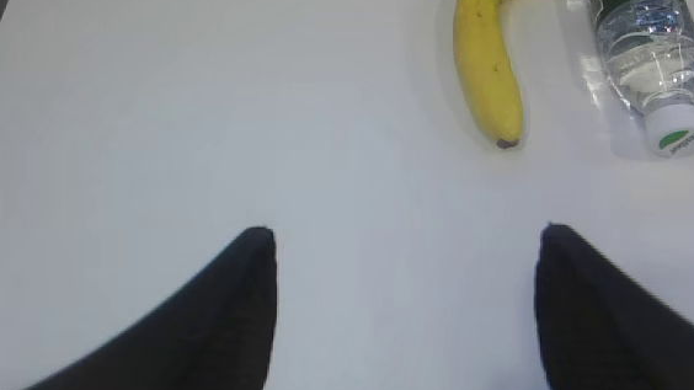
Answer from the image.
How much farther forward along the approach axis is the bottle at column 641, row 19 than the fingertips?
0.293 m.
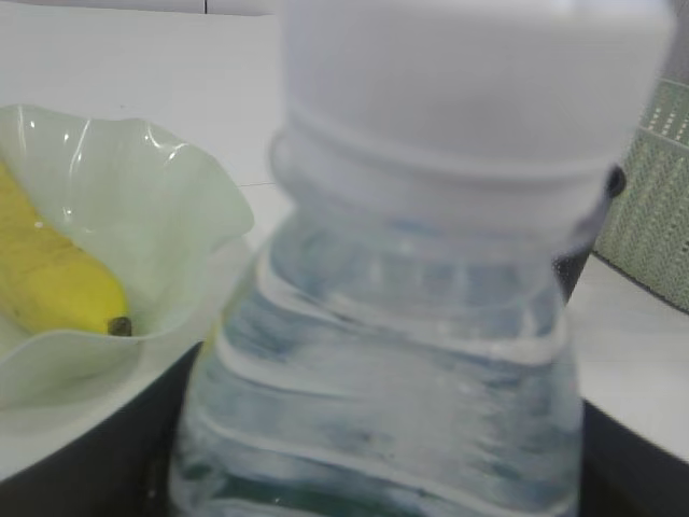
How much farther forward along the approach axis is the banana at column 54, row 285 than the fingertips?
0.073 m.
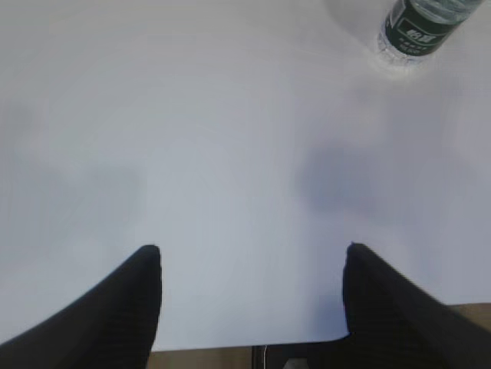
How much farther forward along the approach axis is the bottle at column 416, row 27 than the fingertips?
0.247 m.
